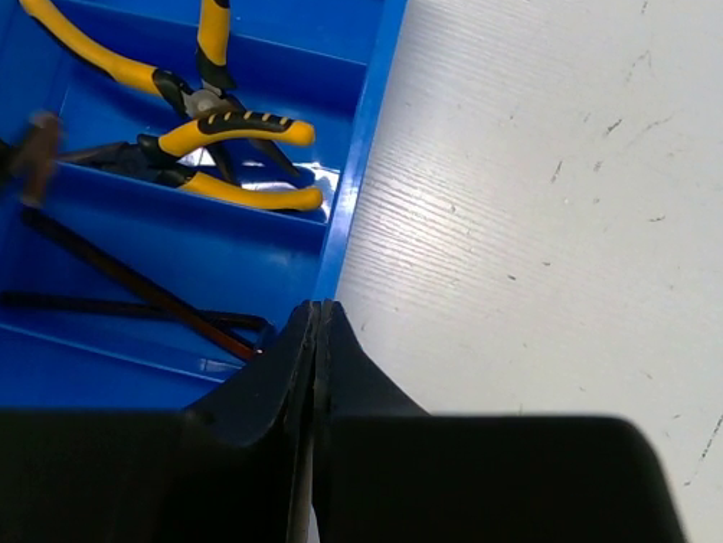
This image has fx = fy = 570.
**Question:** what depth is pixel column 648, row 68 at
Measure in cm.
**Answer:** Around 34.0 cm

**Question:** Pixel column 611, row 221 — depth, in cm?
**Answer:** Around 33.2 cm

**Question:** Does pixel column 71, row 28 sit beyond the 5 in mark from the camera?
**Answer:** Yes

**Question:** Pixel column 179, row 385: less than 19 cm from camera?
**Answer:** No

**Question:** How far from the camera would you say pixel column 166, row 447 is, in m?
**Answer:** Around 0.033 m

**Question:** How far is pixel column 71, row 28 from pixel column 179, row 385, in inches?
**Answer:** Around 7.6 in

